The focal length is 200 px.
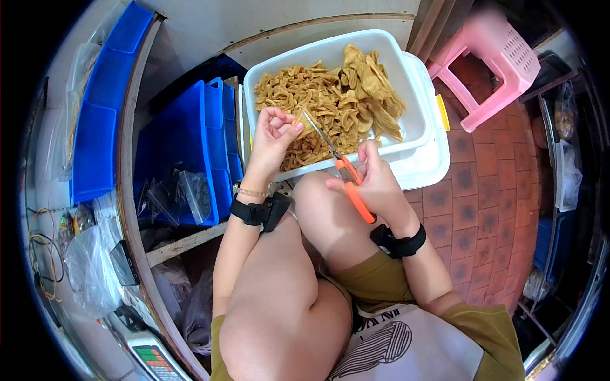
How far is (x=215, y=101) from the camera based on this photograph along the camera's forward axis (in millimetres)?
479

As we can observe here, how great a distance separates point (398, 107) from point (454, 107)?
53.9 centimetres

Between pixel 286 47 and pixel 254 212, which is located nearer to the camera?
pixel 254 212

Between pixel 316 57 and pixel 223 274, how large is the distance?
52.8 centimetres

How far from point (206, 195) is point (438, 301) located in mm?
559

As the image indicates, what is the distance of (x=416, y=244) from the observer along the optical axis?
0.903ft

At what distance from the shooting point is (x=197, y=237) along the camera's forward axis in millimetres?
378

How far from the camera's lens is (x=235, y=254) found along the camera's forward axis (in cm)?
26.7

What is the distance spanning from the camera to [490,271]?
703 millimetres

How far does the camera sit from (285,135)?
29.0cm

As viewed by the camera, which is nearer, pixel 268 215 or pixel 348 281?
pixel 268 215

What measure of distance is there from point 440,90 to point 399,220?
0.784 metres

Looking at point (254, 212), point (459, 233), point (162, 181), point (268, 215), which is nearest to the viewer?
point (254, 212)

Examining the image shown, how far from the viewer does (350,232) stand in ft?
1.128

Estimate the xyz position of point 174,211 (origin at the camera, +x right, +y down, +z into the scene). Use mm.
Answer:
(-437, 46, 471)

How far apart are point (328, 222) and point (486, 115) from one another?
0.740m

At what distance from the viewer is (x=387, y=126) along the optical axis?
0.411m

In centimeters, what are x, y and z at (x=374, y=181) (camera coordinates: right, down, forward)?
(8.0, -2.1, 27.5)

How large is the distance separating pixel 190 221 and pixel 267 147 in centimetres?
41.6

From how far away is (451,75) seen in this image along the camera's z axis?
1.704 feet

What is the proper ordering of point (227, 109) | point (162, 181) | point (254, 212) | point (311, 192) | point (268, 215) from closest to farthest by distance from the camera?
point (254, 212) → point (268, 215) → point (311, 192) → point (162, 181) → point (227, 109)

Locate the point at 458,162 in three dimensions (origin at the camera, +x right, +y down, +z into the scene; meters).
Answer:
(0.628, -0.154, 0.705)

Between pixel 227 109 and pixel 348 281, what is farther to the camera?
pixel 227 109
